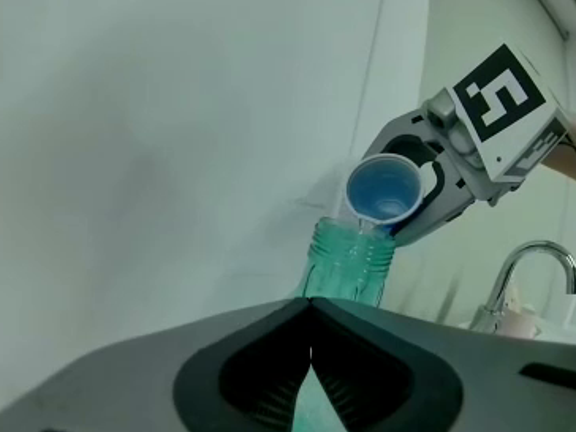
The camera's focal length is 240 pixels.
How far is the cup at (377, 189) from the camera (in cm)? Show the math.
Actual span: about 7.2 cm
Edge pixels: (345, 189), (421, 189)
Span in pixels = 421 - 345 = 76 px
Depth = focal length * actual span / span in pixels = 240 * 7.2 / 76 = 22.7 cm
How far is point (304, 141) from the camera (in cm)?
27.9
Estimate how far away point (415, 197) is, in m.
0.20
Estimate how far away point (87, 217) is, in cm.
20.3
